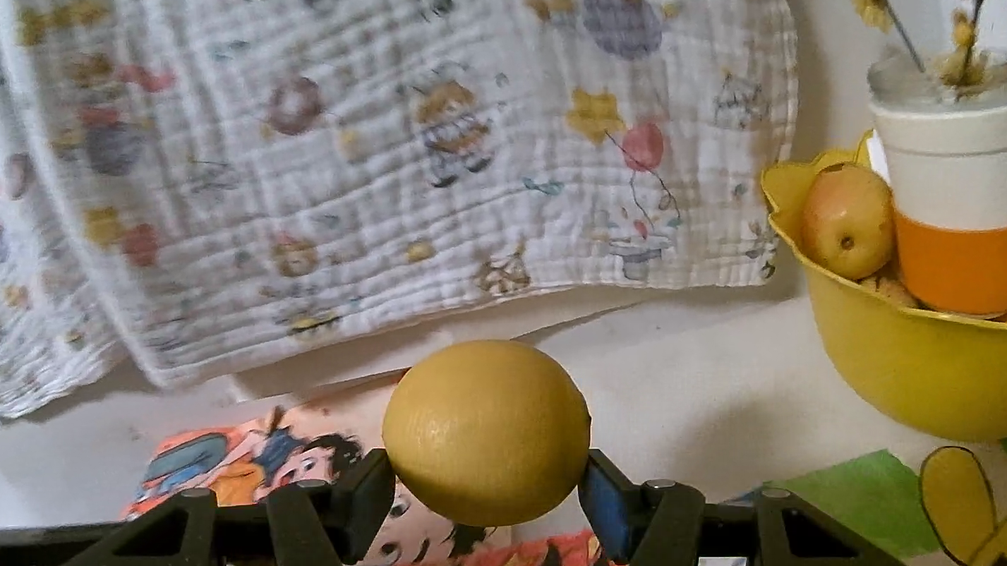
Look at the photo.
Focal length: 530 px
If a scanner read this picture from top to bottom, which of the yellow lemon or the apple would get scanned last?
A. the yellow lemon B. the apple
A
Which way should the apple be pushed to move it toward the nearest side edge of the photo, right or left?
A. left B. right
B
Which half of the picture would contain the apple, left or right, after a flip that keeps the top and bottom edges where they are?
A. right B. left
B
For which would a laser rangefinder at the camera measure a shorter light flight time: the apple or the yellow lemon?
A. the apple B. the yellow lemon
B
